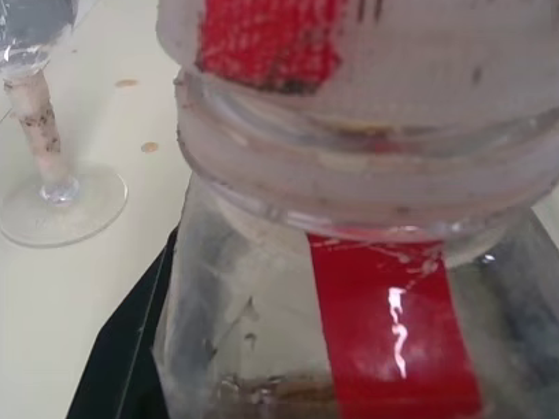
> In this picture, how far from the camera is pixel 134,314? Answer in m. A rough figure will do.
0.07
> Which one is closer up, pixel 367,243 or pixel 99,169?
pixel 367,243
> closer one? pixel 107,221 / pixel 139,355
pixel 139,355
> dist pixel 34,233 to pixel 107,221? Answer in m. A rough figure will do.
0.04
